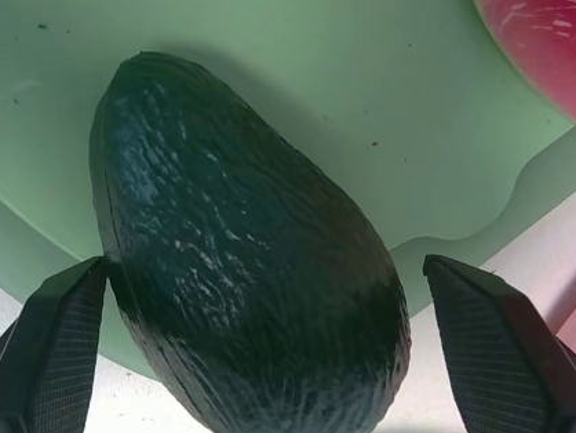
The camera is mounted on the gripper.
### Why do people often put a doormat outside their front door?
So that people can wipe dirt off their shoes before going inside.

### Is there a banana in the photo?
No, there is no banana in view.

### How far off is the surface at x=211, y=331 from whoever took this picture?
I'd estimate 3.9 in.

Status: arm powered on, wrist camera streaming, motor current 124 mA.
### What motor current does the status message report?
124 mA

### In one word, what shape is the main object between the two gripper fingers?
Oval

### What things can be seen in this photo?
There is a dark green avocado, a pale green surface beneath it, part of a shiny red object, and two black gripper fingers.

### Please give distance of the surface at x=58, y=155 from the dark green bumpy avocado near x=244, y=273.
Close to 2.5 in.

